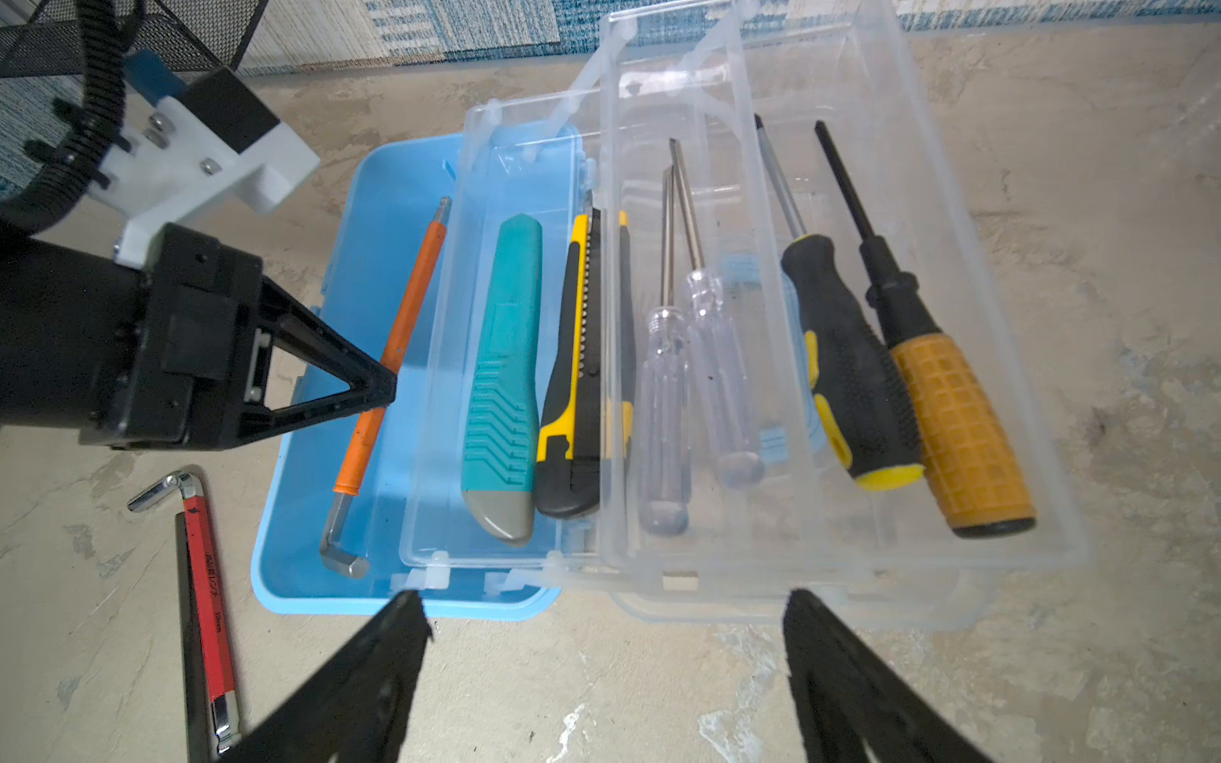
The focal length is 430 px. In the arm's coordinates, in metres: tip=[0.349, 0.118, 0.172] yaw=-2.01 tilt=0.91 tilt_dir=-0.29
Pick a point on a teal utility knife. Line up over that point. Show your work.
Teal utility knife: pixel (502, 414)
Where the gripper would land: (653, 599)
Error right in the image ≈ -0.055 m
Error up in the image ≈ 0.070 m
Image right, in the arm's axes = (cos(yaw), sin(yaw)) = (cos(-2.01), sin(-2.01)) = (-0.425, -0.905)
Image up, in the arm's axes = (-sin(yaw), cos(yaw)) = (0.905, -0.425)
Move = error right * image right + error up * image up = -0.055 * (-0.425, -0.905) + 0.070 * (0.905, -0.425) = (0.087, 0.020) m
Target = tip + move = (0.349, 0.118) + (0.087, 0.020) = (0.436, 0.138) m
Length of the move = sqrt(0.087^2 + 0.020^2) = 0.089 m
Already lined up (within 0.02 m)? 0.089 >= 0.02, so no
